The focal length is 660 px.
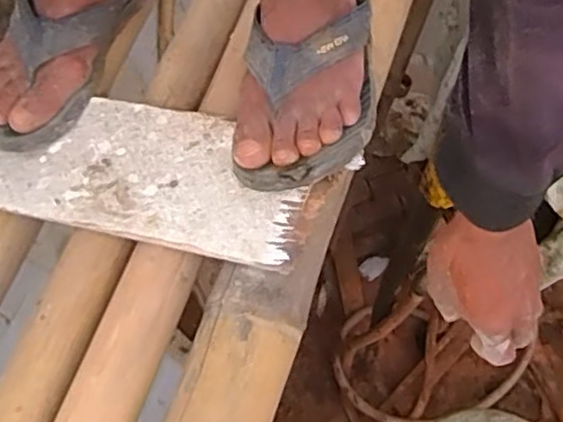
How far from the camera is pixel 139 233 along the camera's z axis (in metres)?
0.53

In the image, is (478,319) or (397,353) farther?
(397,353)

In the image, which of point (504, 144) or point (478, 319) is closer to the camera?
point (504, 144)

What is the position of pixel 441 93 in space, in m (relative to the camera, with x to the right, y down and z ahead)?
(0.240, -0.176, 0.975)

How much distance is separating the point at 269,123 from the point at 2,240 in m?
0.25

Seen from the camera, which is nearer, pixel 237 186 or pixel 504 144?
pixel 504 144

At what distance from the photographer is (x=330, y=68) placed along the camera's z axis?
0.53 meters

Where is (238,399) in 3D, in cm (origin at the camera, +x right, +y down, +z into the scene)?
(-3.0, 13.4, 47.5)

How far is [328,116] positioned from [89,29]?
22.6cm

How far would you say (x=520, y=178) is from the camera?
1.119 feet

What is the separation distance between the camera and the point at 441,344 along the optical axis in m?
2.59

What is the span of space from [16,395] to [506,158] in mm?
392

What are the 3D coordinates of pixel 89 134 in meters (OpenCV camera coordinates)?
(-0.161, -0.065, 0.591)

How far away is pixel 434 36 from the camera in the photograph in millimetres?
1061

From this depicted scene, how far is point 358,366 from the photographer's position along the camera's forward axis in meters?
2.65

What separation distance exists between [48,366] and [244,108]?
0.24 meters

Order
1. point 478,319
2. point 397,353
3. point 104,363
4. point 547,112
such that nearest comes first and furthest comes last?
point 547,112, point 478,319, point 104,363, point 397,353

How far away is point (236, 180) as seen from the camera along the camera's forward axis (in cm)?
53.2

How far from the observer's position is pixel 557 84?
28.5 cm

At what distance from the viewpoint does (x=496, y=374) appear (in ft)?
8.84

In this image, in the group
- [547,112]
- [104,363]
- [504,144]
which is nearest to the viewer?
[547,112]

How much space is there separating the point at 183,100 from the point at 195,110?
1.7 centimetres

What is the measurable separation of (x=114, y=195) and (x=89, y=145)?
0.06m
